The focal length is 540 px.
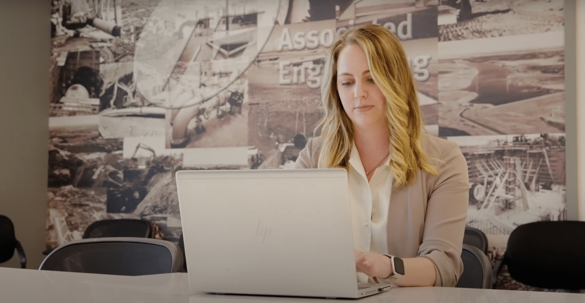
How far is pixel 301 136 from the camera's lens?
423 cm

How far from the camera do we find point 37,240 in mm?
4820

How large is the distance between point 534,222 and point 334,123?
7.08 feet

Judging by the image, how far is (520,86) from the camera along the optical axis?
12.1 ft

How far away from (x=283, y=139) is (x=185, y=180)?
3008mm

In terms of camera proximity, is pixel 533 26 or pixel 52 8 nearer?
pixel 533 26

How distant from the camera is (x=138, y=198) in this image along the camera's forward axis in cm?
465

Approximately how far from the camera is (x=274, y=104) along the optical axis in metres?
4.32

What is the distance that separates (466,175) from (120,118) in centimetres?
361

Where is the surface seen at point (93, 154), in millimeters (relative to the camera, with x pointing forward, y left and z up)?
(4844, 1780, -30)

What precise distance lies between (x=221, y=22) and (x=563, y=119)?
2718 millimetres

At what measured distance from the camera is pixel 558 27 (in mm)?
3617

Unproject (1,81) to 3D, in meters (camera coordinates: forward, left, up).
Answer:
(4.62, 2.48, 0.59)

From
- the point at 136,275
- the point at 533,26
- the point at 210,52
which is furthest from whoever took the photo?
the point at 210,52

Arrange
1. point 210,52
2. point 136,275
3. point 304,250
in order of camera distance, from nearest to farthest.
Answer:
point 304,250 → point 136,275 → point 210,52

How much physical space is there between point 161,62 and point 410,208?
3.40 meters

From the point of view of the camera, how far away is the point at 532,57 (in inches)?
144

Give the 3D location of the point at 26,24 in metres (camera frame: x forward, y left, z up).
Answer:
(4.85, 2.38, 1.14)

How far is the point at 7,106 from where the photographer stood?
4668 millimetres

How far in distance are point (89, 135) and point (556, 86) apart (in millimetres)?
3799

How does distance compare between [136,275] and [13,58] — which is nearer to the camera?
[136,275]

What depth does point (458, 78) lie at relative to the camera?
384 cm

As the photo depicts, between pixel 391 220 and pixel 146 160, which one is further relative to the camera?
pixel 146 160
